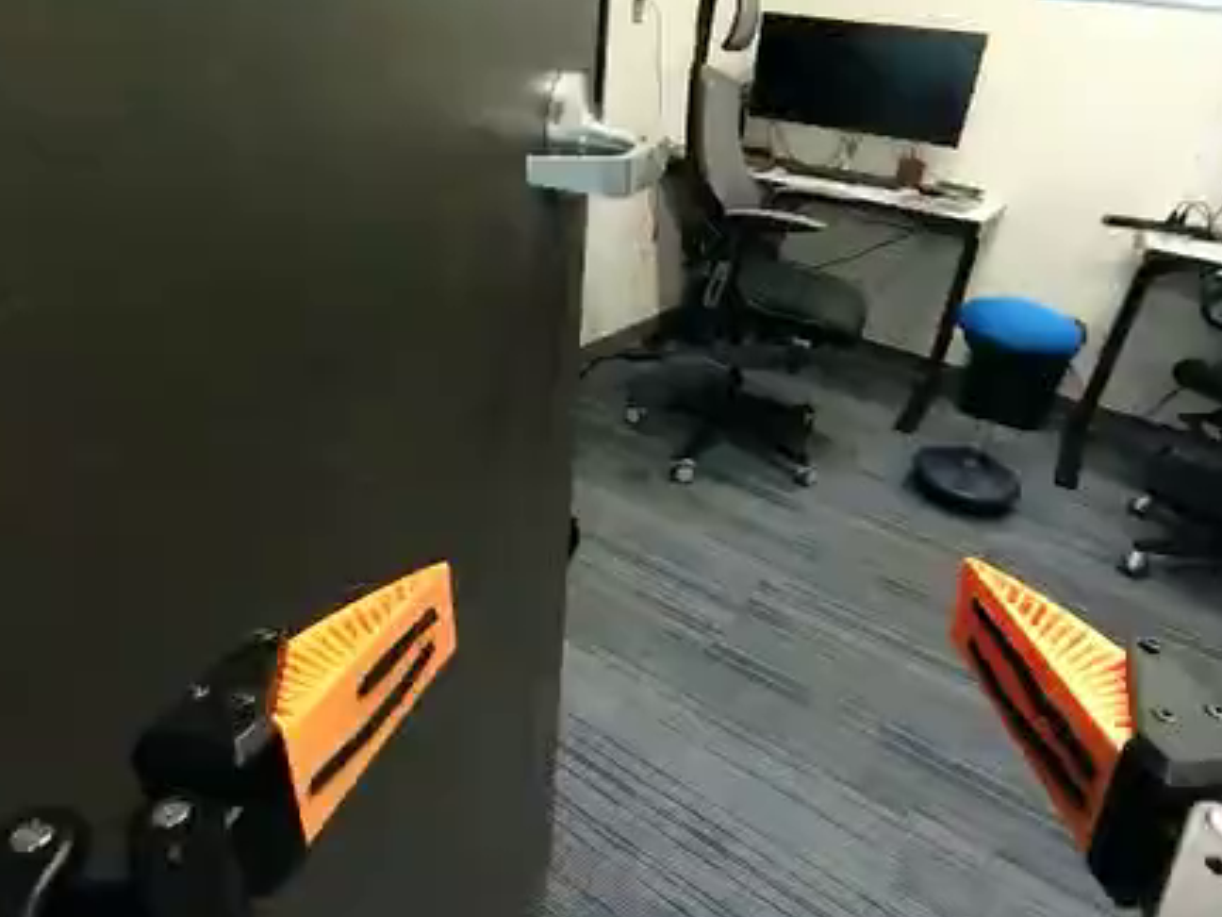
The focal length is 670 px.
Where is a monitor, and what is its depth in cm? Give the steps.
Position in the image: (841, 75)
Edges: (759, 58), (971, 91)
Apparent size = sqrt((971 - 759)^2 + (91 - 58)^2) = 215 px
True size ≈ 78.0 cm
Depth = focal length * true size / apparent size = 670 * 78.0 / 215 = 243.1 cm
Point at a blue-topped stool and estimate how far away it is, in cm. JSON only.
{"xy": [1022, 343], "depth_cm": 170.2}
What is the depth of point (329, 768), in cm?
13.4
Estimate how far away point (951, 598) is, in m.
1.639
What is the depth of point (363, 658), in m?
0.145
